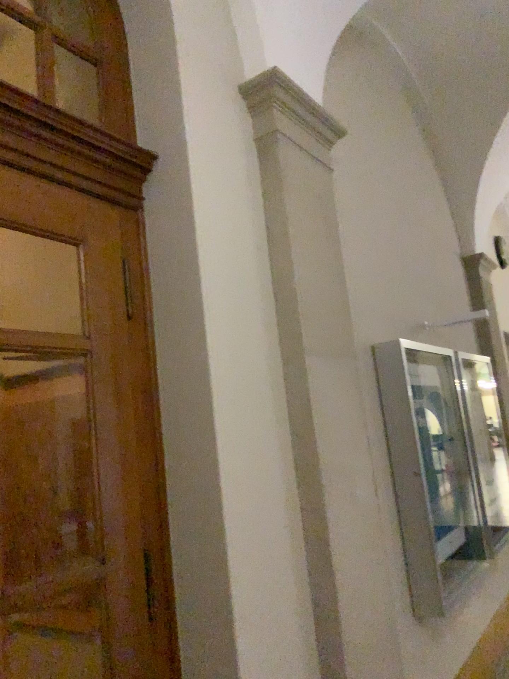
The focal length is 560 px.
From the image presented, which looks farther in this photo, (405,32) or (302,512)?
(405,32)

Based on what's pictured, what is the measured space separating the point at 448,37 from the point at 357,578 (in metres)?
4.16

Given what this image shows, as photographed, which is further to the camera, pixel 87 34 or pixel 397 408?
pixel 397 408

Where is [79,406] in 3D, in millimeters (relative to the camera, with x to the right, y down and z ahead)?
(-949, 402, 3076)

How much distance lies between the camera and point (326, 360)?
246 centimetres

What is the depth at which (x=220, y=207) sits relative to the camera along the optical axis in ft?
7.24

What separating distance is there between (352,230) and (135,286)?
66.3 inches

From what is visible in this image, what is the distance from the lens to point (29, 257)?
335cm

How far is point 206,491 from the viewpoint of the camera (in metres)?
1.90

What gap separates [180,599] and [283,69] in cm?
228

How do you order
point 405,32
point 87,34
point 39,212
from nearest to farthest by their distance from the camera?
point 39,212
point 87,34
point 405,32

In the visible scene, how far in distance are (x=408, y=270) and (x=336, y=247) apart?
5.19 ft

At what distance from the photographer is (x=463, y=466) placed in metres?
3.94

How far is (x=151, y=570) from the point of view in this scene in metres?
1.91

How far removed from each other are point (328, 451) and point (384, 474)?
0.86m

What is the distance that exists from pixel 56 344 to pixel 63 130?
0.71 meters

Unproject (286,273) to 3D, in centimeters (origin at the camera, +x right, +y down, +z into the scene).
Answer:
(14, -25, 238)

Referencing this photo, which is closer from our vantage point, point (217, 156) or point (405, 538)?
point (217, 156)

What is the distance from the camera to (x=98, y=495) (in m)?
1.77

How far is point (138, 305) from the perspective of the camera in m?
2.09

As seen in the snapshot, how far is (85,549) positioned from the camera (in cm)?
280

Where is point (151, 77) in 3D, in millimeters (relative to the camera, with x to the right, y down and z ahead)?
(-399, -997, 2201)

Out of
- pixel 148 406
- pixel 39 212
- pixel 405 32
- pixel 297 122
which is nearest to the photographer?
pixel 39 212
